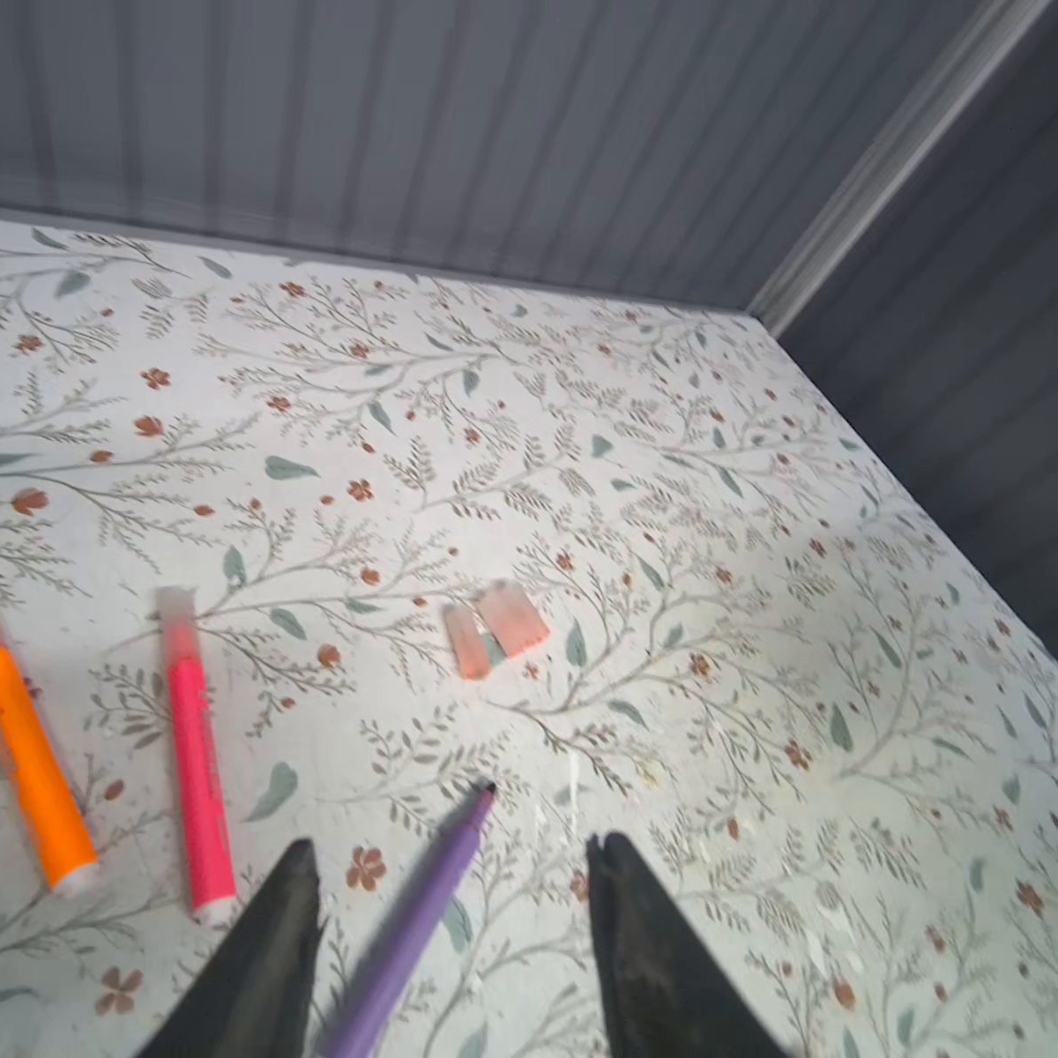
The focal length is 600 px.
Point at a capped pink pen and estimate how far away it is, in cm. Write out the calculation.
Location: (199, 752)
Opposite edges: (173, 588), (217, 920)
Apparent size = √((217 − 173)² + (920 − 588)²) = 335 px
True size ≈ 14.0 cm
Depth = focal length × true size ÷ apparent size = 600 × 14.0 ÷ 335 = 25.1 cm
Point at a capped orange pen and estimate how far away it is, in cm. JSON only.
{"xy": [25, 752], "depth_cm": 22.6}
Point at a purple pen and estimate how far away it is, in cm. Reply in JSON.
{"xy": [423, 905], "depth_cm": 24.5}
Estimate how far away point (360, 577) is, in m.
0.337
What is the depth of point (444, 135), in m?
0.510
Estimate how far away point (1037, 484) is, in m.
0.587
